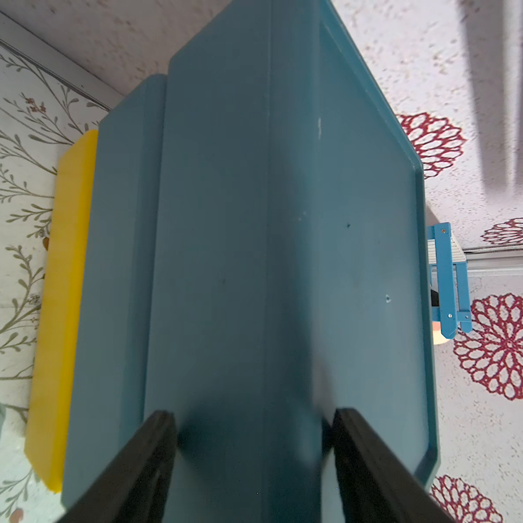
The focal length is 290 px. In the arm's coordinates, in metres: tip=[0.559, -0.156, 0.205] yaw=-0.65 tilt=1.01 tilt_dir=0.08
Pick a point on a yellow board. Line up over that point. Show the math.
Yellow board: pixel (47, 426)
Where the gripper would land: (261, 424)
Error right in the picture ≈ -0.020 m
Error up in the picture ≈ -0.030 m
Picture right, in the arm's axes = (cos(yaw), sin(yaw)) = (cos(-0.65), sin(-0.65)) = (0.796, -0.605)
Picture up, in the arm's axes = (-sin(yaw), cos(yaw)) = (0.605, 0.796)
Move = error right · picture right + error up · picture up = -0.020 · (0.796, -0.605) + (-0.030) · (0.605, 0.796) = (-0.034, -0.012) m
New position = tip + move = (0.559, -0.156) + (-0.034, -0.012) = (0.525, -0.168) m
Distance to move = √((-0.034)² + (-0.012)²) = 0.036 m
Lined up to begin with (within 0.02 m)? 0.036 ≥ 0.02, so no
